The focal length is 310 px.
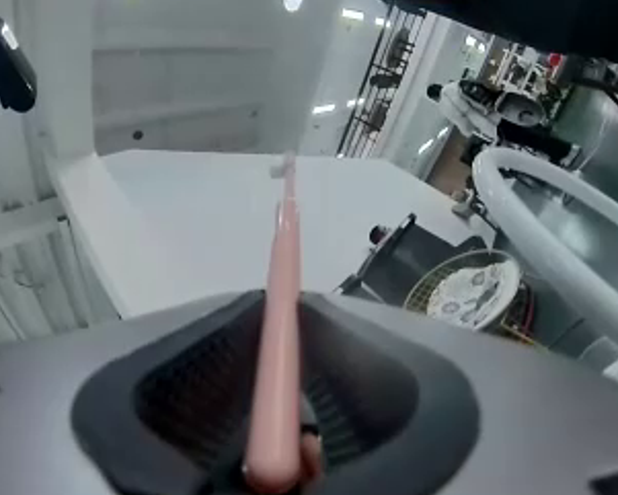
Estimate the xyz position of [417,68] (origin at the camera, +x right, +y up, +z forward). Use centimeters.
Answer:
(218.7, 330.4, 516.2)

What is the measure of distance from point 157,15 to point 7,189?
4.52 meters

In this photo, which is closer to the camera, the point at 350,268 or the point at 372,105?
the point at 350,268

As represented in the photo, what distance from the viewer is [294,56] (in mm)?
6806

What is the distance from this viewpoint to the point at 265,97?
7.34 metres

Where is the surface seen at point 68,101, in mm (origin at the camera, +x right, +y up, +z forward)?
(-1148, 619, 1121)

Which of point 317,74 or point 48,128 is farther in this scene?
point 317,74

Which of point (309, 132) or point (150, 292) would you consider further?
point (309, 132)

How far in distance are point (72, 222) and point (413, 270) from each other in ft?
5.90

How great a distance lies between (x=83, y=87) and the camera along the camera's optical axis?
1.12 metres

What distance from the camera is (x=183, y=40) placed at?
4.66 metres

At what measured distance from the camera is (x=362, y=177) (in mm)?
4051

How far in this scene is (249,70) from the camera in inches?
250.26

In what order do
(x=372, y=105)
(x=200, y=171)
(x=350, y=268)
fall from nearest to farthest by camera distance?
(x=350, y=268), (x=200, y=171), (x=372, y=105)

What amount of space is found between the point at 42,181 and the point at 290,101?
7.36m

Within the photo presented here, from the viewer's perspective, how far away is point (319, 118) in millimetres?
8457

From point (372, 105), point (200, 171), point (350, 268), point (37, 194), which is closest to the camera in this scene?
point (37, 194)

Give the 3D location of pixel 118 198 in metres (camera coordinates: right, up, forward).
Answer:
(-0.885, 0.188, 1.300)

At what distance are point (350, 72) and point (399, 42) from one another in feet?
8.37

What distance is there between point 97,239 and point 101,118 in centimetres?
512.1

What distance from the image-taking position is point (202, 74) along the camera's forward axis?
18.312 ft

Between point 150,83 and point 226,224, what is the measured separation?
414.9cm

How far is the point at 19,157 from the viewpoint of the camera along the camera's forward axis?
130.1 cm
